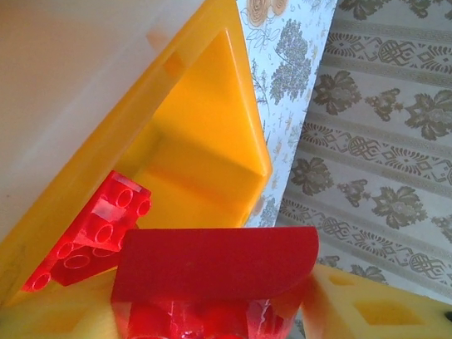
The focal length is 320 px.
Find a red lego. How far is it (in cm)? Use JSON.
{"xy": [112, 212], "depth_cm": 13.3}
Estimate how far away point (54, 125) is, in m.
0.07
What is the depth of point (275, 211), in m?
0.51
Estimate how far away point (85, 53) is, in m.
0.07
